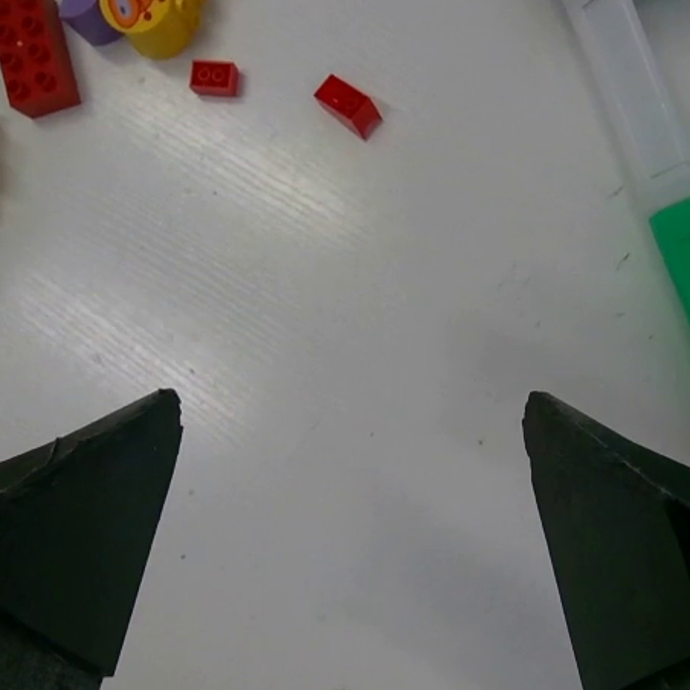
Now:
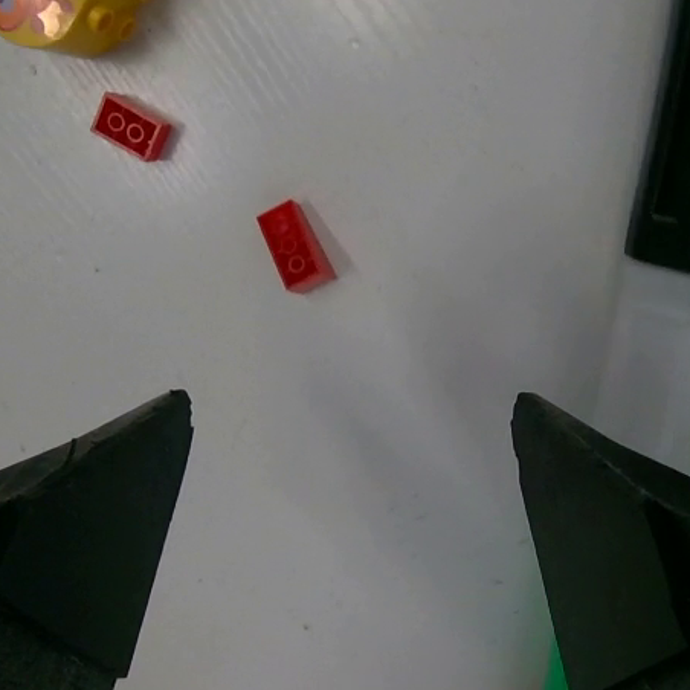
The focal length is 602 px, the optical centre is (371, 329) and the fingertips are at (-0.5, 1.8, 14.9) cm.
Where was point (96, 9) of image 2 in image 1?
out of view
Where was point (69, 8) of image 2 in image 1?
out of view
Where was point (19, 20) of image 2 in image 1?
[135, 19]
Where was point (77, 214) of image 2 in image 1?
[191, 157]
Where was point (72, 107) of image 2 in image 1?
[172, 90]
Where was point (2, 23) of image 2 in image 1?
[125, 24]
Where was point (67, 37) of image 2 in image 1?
[165, 19]
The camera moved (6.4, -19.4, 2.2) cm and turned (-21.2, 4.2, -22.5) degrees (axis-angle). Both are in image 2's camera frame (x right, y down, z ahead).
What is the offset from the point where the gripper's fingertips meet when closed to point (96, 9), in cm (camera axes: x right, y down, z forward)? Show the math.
Same point in image 1: out of view, so can't triangulate
Depth ≈ 19.2 cm
Right of the camera ≈ -8.9 cm
Down from the camera ≈ -10.3 cm
Offset = (right, down, depth) − fingertips = (-8.9, -10.3, 19.2) − (-0.5, 1.8, 14.9) = (-8.4, -12.1, 4.3) cm
Would closing now pinch that exact spot? no
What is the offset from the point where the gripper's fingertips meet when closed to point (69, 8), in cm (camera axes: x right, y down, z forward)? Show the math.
Same point in image 1: out of view, so can't triangulate
Depth ≈ 18.9 cm
Right of the camera ≈ -9.6 cm
Down from the camera ≈ -10.2 cm
Offset = (right, down, depth) − fingertips = (-9.6, -10.2, 18.9) − (-0.5, 1.8, 14.9) = (-9.1, -12.0, 4.0) cm
Would closing now pinch that exact spot? no
